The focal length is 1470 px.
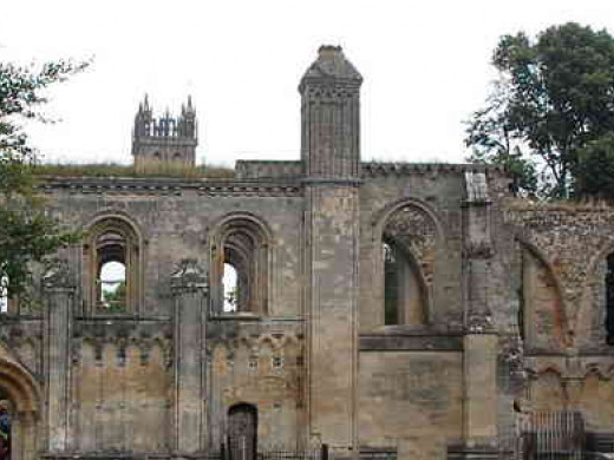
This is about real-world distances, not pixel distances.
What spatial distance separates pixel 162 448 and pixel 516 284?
35.2 feet

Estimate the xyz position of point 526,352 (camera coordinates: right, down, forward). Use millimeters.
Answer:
(6192, 3453, 41929)

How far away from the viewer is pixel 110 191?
128ft

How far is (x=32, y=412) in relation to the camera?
37.6m

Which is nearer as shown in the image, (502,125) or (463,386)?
(463,386)

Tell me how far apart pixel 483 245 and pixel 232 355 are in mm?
7264

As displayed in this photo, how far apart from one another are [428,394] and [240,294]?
7.11 m

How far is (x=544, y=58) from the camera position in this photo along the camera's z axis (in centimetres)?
5697

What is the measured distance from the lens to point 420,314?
1610 inches

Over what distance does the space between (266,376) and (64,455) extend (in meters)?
5.60

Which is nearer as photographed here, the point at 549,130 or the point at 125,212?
the point at 125,212

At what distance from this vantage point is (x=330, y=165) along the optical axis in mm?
39309

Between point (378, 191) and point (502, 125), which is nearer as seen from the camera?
point (378, 191)

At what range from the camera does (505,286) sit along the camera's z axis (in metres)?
39.9

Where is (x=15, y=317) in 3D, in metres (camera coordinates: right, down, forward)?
(-7.46, 2.25, 37.61)

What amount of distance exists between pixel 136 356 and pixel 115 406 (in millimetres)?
1377

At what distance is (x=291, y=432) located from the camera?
38682 mm

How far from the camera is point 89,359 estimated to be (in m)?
38.1

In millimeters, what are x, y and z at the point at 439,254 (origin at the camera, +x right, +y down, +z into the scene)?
(3617, 657, 40259)

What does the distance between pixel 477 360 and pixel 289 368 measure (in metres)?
4.92

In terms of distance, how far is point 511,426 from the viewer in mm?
38289
